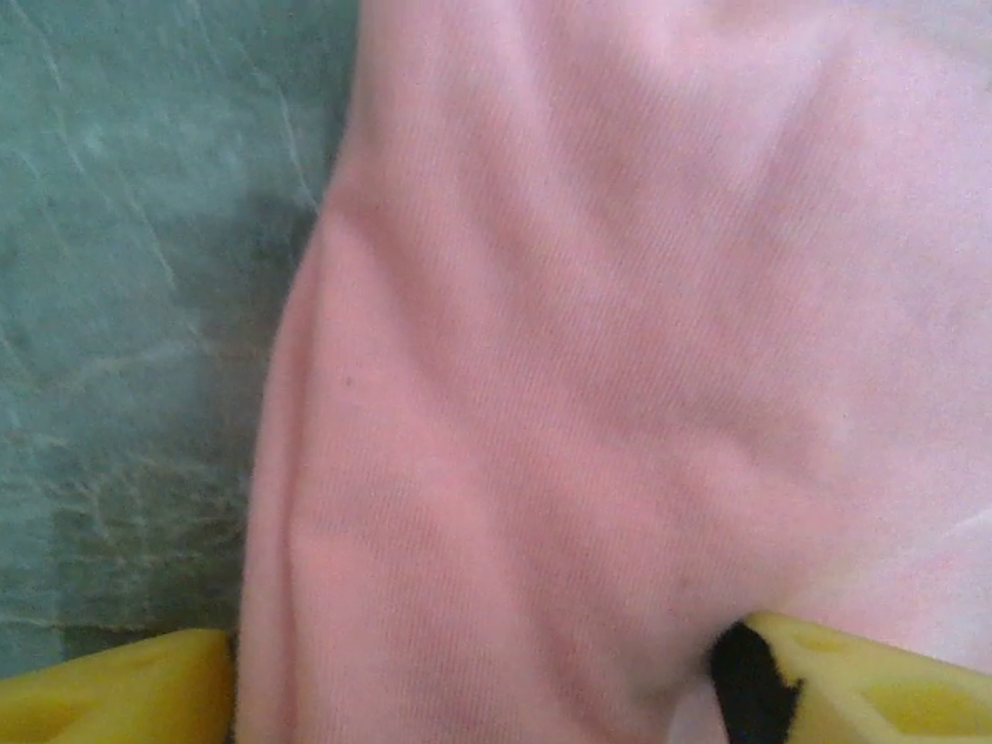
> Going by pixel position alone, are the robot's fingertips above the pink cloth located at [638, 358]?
No.
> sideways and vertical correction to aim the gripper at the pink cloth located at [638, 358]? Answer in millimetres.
Needs 20 millimeters to the right and 42 millimeters up to point at the pink cloth located at [638, 358].
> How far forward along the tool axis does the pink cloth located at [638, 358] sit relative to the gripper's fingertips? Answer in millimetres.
5 millimeters from the fingertips.
